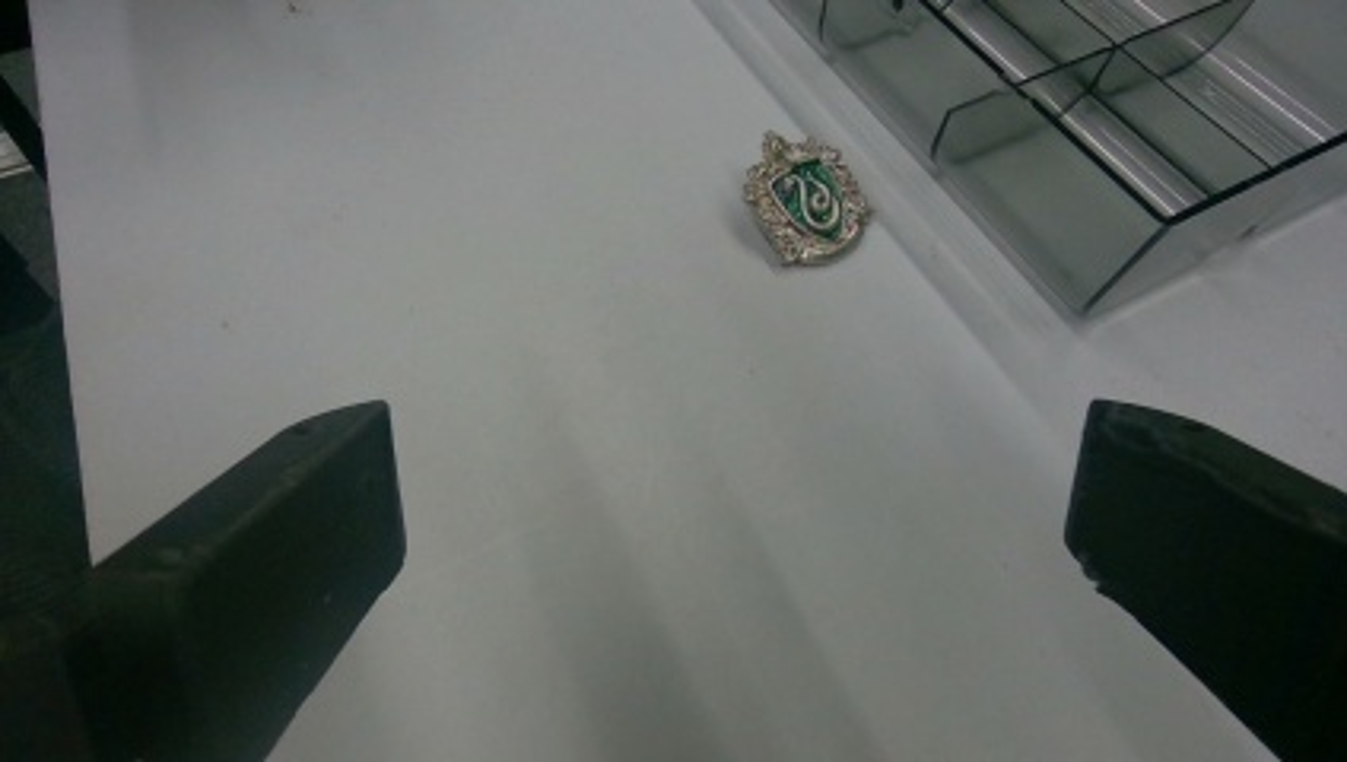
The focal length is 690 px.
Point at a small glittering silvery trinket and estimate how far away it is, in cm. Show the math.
Position in the image: (802, 192)
Edge pixels: (766, 134), (838, 254)
Apparent span = √((838 − 766)² + (254 − 134)²) = 140 px
Physical span ≈ 3.9 cm
Distance = focal length × physical span / apparent span = 690 × 3.9 / 140 = 19.2 cm
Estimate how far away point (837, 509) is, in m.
0.159
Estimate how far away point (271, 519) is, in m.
0.065
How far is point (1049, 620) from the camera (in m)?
0.146
